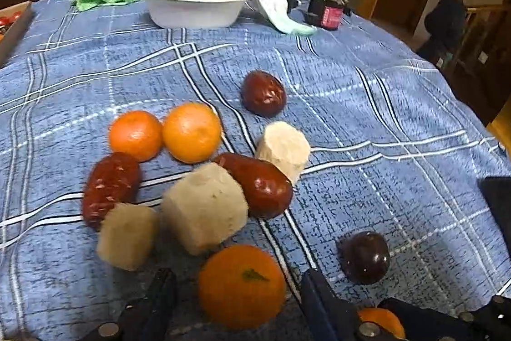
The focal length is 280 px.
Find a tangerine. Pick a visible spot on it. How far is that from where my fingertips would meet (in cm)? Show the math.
Where the fingertips would meet: at (238, 274), depth: about 13.1 cm
Tangerine: at (242, 285), depth: about 10.3 cm
Forward = object depth - fingertip depth = 10.3 - 13.1 = -2.8 cm
Right of the fingertips: about 0.1 cm
Down from the fingertips: about -0.3 cm
Total distance = sqrt(forward^2 + right^2 + down^2) = sqrt((-2.8)^2 + 0.1^2 + (-0.3)^2) = 2.8 cm
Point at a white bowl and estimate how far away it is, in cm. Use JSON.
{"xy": [196, 10], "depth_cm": 25.4}
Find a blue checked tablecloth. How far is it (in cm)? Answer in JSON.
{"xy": [376, 131], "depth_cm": 22.4}
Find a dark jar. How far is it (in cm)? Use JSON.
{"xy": [326, 13], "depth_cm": 35.6}
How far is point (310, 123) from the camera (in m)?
0.21
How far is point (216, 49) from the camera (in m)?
0.24
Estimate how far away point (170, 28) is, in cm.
28.1
